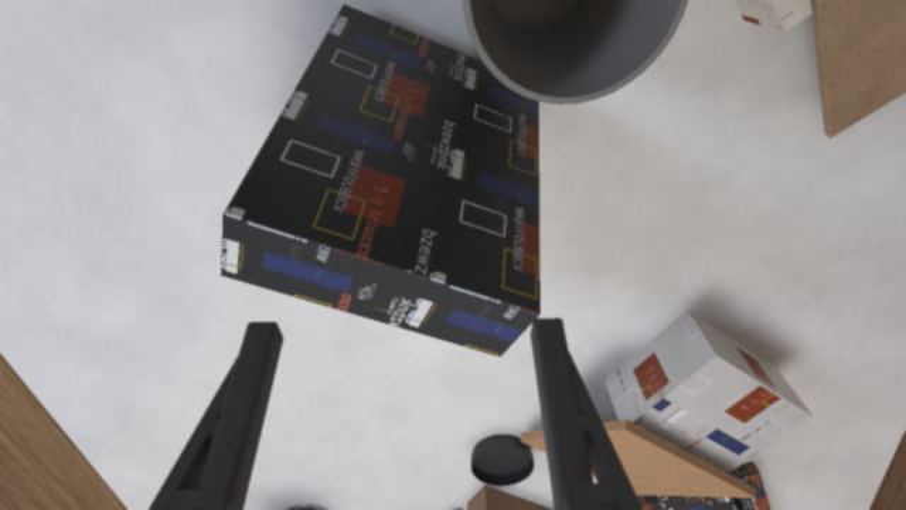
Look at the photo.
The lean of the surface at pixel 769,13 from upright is 1 deg.
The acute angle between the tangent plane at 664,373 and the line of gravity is 0 deg.
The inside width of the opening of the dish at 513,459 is 6cm.
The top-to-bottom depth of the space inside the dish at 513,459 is 1cm.
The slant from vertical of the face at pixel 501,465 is 90 deg.
